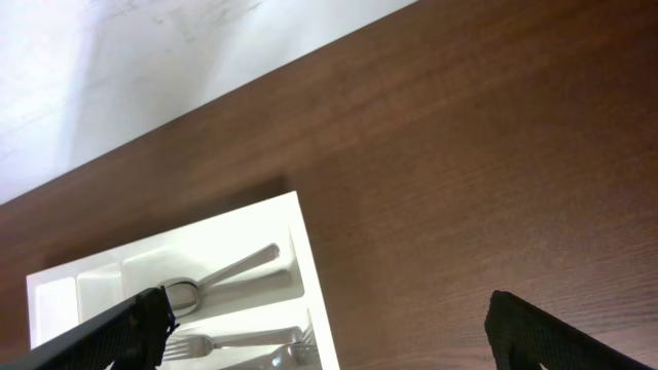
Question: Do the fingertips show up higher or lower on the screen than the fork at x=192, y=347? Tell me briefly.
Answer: In the photo, the fingertips appear higher than the fork at x=192, y=347.

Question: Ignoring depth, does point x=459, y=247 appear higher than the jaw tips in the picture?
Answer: Yes.

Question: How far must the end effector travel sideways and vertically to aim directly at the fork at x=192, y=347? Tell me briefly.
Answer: 17.5 cm to the left and 30.3 cm down.

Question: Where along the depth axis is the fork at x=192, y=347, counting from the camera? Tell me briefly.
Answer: The camera is 43.2 cm from the fork at x=192, y=347.

